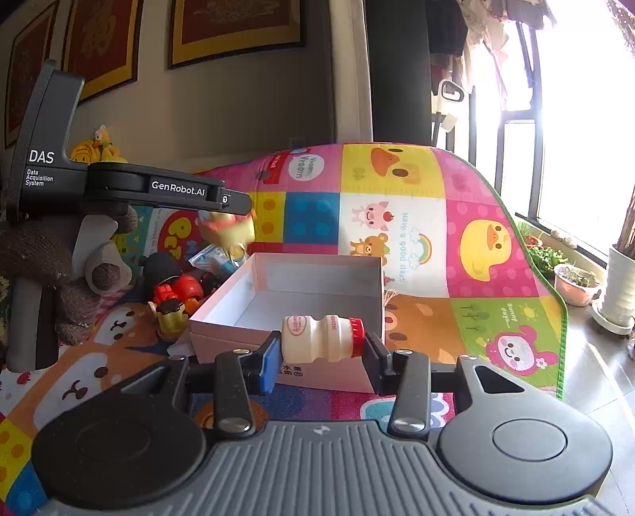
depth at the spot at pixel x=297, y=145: 1.286 m
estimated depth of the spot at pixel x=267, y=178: 0.554 m
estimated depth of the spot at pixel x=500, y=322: 0.426 m
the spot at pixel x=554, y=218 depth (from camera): 1.885 m
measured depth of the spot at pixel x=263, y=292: 0.468 m
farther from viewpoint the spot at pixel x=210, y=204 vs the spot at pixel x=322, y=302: the spot at pixel x=322, y=302
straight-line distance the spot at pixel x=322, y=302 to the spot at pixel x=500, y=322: 0.301 m
